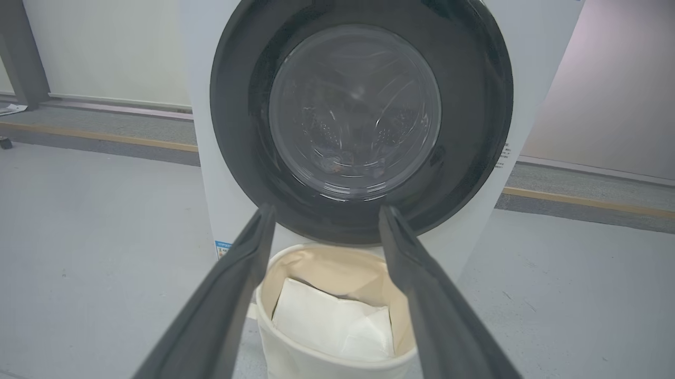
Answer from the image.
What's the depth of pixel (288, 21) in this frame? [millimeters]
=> 390
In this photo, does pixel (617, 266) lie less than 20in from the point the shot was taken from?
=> No.
